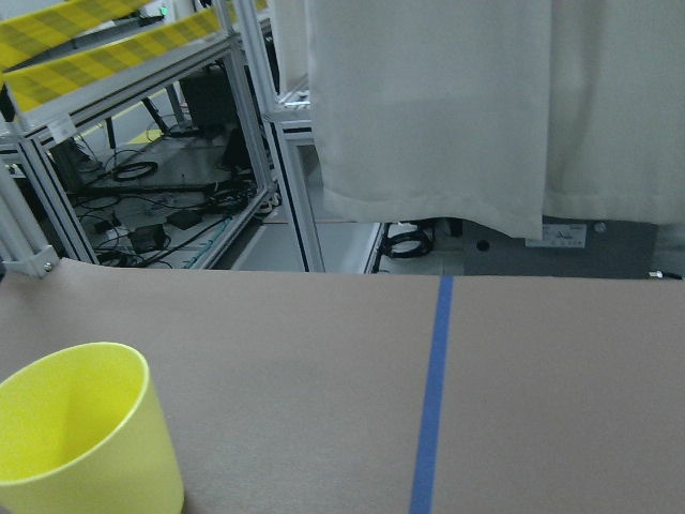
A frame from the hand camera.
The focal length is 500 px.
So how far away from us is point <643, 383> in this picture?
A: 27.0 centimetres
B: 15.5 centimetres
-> A
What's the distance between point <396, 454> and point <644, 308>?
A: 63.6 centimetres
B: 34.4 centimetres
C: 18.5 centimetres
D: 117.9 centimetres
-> C
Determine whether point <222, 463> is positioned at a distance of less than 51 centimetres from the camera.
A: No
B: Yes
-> B
